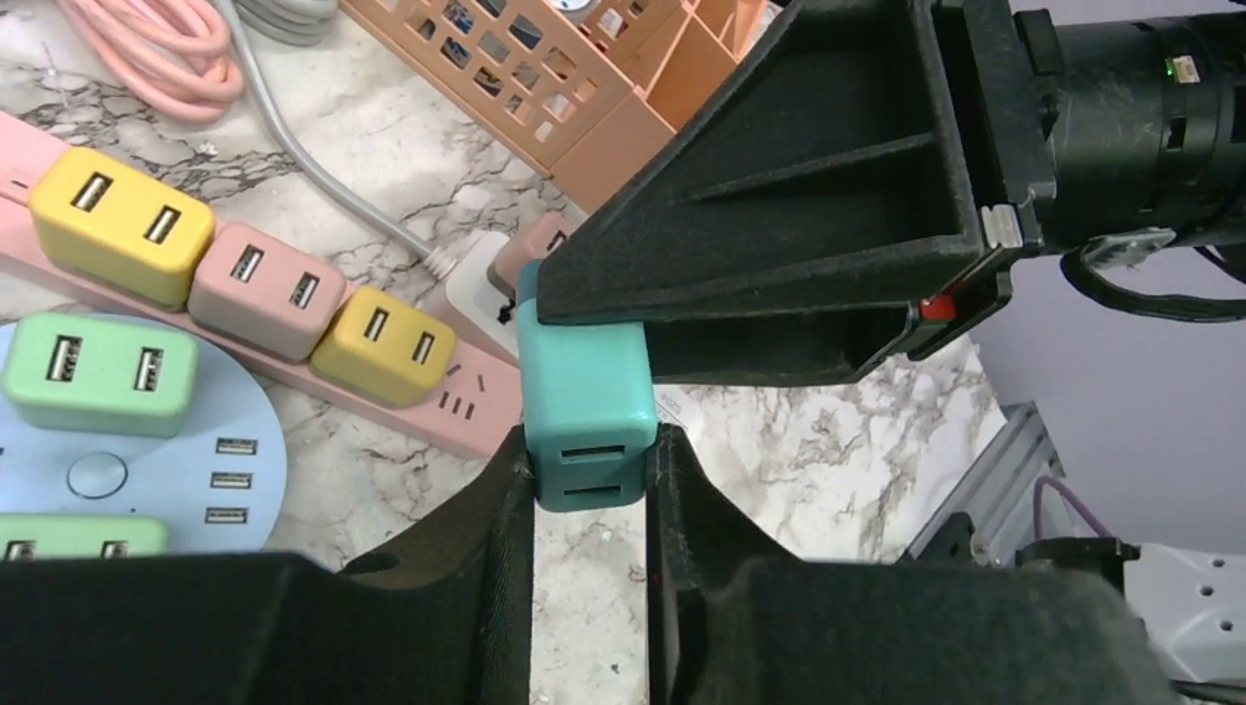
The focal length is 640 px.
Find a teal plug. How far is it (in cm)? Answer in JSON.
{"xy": [585, 378], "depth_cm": 12.5}
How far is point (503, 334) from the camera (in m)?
0.296
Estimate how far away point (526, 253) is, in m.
0.266
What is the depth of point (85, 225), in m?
0.178
